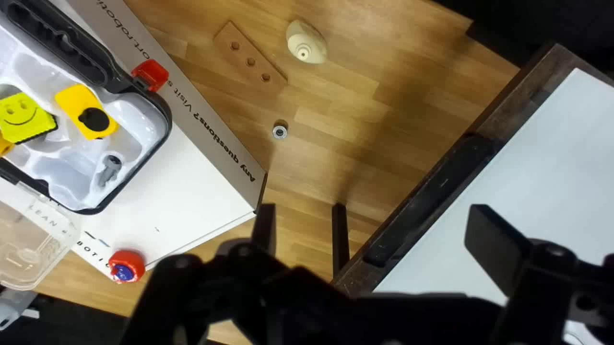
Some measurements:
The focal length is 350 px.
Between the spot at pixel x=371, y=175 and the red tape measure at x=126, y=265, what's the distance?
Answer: ~0.432 metres
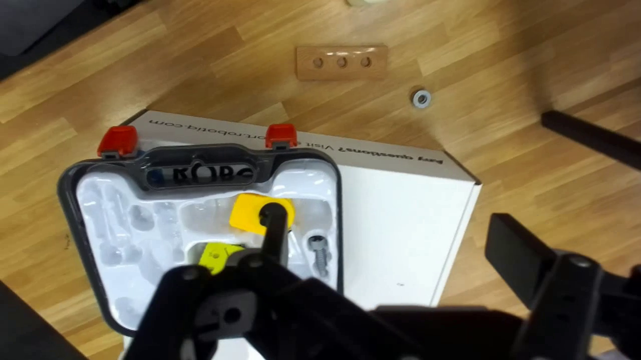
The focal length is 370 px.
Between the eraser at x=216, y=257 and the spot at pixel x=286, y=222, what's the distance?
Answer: ~0.276 metres
